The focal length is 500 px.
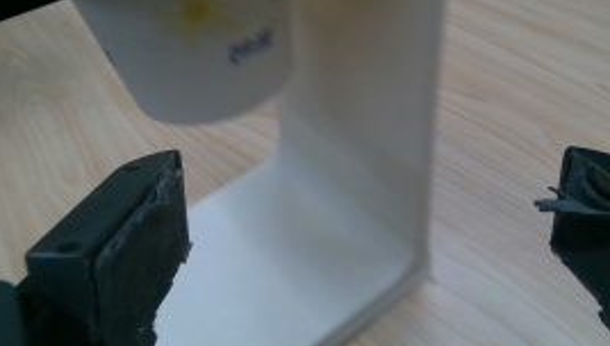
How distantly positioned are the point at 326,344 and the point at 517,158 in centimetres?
15.0

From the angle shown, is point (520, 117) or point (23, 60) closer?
point (520, 117)

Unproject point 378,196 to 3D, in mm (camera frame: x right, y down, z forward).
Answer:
(31, 10, 204)

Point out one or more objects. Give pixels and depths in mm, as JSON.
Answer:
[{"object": "lowest paper cup", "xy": [187, 37], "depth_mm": 121}]

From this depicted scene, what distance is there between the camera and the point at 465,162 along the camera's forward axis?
272mm

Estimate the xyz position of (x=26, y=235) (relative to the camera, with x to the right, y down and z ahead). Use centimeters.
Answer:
(-14.9, 3.3, 27.3)

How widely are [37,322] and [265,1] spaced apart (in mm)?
92

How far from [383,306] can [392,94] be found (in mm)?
97

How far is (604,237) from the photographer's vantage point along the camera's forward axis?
7.9 cm

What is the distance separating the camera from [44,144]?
326 millimetres

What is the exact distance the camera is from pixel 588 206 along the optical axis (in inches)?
3.29

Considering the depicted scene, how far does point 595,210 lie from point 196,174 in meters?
0.237

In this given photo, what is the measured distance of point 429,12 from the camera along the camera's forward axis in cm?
13.7

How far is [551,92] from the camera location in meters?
0.304

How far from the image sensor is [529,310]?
0.209 meters

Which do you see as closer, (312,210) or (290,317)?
(290,317)

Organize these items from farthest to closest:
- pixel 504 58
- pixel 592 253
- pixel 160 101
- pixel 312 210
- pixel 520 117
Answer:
pixel 504 58 → pixel 520 117 → pixel 312 210 → pixel 160 101 → pixel 592 253

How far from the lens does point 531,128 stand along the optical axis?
0.284 meters
